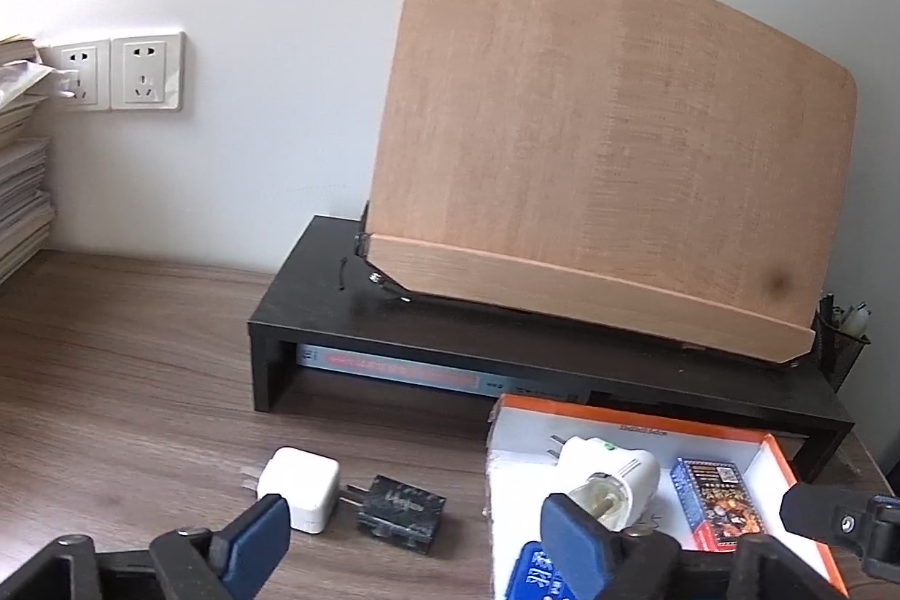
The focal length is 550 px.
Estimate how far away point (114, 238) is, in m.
0.53
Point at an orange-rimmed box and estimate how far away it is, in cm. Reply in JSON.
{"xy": [778, 464], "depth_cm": 34.3}
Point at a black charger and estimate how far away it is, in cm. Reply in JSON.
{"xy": [402, 512], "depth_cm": 30.3}
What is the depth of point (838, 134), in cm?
31.8
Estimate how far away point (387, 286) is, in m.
0.38
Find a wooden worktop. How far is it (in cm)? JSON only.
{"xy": [77, 392], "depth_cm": 36.2}
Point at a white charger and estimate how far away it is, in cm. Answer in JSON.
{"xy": [303, 487], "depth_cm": 29.8}
